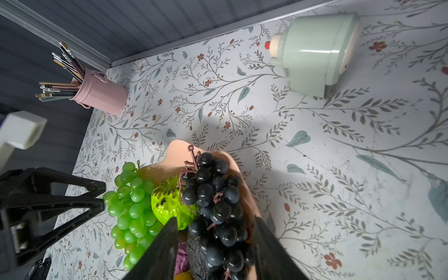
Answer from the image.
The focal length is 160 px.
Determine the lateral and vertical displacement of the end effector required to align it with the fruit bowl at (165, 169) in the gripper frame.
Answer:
Left: 0.088 meters and down: 0.077 meters.
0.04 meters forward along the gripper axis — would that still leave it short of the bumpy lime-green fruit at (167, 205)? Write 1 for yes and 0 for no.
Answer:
1
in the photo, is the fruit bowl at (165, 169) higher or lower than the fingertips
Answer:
Higher.
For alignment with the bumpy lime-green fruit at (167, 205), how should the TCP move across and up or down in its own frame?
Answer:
Left: 0.066 meters and down: 0.079 meters.
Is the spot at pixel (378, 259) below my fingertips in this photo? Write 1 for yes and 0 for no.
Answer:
1.
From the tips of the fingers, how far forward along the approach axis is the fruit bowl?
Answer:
About 0.152 meters.
